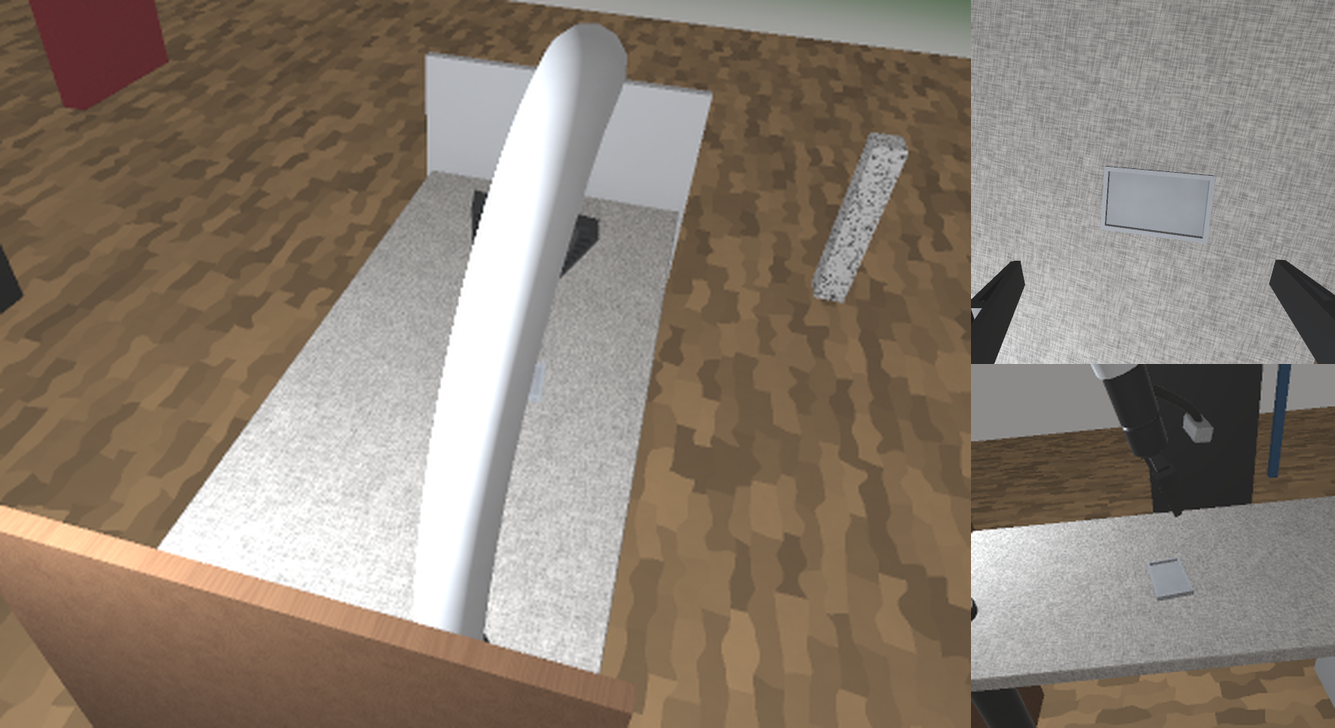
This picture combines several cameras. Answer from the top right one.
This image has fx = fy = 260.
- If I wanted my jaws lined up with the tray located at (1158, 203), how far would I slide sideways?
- right by 31 millimetres
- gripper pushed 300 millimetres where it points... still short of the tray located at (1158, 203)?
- no
